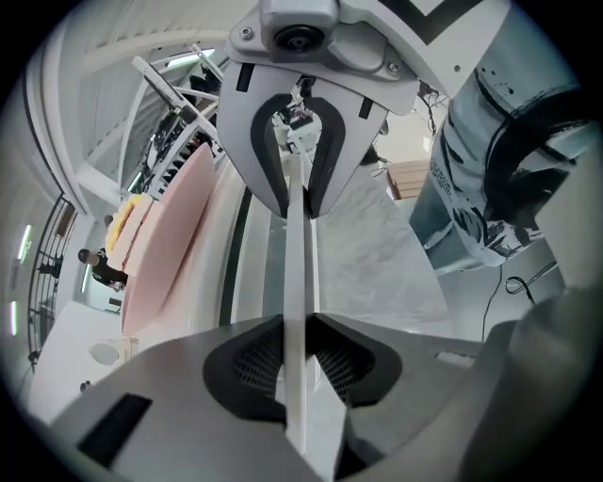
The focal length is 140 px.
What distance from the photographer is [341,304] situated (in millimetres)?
281

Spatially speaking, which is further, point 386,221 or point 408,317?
point 386,221

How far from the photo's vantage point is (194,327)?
0.096 m

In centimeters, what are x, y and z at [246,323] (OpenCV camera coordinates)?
(-3.5, 5.3, 8.2)

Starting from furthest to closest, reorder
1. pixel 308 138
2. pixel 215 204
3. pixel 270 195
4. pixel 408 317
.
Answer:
pixel 308 138, pixel 408 317, pixel 215 204, pixel 270 195

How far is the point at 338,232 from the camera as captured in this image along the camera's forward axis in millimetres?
359

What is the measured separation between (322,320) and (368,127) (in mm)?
130

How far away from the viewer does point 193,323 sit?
0.316 ft

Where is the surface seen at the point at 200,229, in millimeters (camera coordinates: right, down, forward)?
(-95, -12, 118)

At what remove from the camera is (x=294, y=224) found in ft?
0.396

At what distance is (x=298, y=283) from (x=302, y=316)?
2.5cm

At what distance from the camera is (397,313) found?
22.8 cm

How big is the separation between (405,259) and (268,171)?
0.314m

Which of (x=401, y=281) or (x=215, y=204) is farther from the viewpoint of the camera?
(x=401, y=281)

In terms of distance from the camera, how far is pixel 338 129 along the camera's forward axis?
2.69 inches

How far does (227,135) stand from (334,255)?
0.315m

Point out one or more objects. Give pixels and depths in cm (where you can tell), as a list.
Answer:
- pink panel [170,246]
- toaster oven door handle [300,281]: 10.5 cm
- dark strip [230,273]

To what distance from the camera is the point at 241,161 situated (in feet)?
0.255
